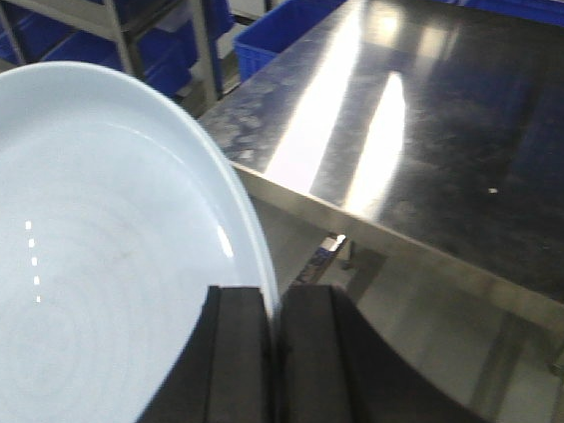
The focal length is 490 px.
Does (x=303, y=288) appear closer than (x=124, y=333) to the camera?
Yes

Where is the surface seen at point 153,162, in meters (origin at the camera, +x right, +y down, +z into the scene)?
(-0.044, -0.017, 0.169)

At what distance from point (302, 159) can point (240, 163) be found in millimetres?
73

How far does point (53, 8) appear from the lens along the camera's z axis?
1.450 m

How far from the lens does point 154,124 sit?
0.536ft

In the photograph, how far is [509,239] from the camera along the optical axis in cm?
47.9

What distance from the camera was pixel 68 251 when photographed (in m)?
0.179

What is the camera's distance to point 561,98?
64.6 cm

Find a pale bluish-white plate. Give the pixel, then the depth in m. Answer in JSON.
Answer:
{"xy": [84, 263], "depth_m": 0.176}

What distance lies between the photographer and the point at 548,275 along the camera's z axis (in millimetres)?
450

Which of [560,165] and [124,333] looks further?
[560,165]

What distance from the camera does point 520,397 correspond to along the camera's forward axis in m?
1.163

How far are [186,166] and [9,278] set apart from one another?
0.081 metres

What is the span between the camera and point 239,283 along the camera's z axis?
15.0 cm

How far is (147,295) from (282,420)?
9.7 centimetres

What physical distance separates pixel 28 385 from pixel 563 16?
4.725 feet

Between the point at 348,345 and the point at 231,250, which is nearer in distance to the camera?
the point at 348,345

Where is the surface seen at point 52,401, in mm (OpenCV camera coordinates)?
(-78, 64, 170)
